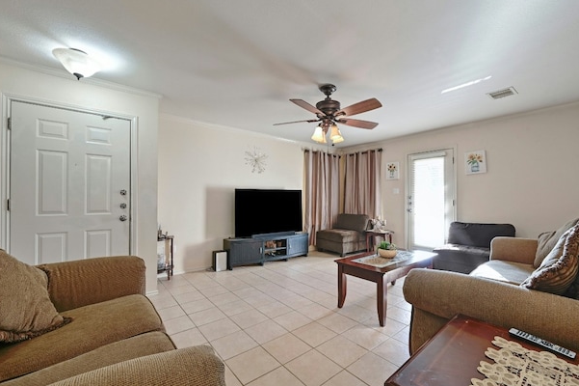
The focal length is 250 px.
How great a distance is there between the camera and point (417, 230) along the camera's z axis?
15.7 feet

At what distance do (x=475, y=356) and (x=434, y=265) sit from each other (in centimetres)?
326

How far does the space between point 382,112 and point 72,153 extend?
3.77 m

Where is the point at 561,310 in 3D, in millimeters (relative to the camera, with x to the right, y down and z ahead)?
(1151, 495, 1042)

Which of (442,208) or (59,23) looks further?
(442,208)

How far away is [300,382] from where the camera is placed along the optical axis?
1598 mm

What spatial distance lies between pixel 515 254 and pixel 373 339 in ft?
6.64

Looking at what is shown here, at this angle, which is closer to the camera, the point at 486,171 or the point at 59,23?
the point at 59,23

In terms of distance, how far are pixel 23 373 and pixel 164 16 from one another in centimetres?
209

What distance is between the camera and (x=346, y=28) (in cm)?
187

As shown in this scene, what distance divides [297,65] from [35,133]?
2.59m

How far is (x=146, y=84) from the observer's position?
2857mm

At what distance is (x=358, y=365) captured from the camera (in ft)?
5.75

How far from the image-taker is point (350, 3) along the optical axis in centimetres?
163

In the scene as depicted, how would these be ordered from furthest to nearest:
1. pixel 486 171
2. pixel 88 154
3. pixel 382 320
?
1. pixel 486 171
2. pixel 88 154
3. pixel 382 320

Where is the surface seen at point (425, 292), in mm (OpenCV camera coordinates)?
(773, 566, 1417)

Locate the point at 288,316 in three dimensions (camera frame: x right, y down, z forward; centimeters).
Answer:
(0, 122, 250)

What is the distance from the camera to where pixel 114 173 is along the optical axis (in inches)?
113

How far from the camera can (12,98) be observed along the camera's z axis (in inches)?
95.0

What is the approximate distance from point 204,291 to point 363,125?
279 centimetres

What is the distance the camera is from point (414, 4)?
63.8 inches

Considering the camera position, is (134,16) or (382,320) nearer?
(134,16)

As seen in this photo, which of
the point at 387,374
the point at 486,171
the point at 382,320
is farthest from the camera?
the point at 486,171
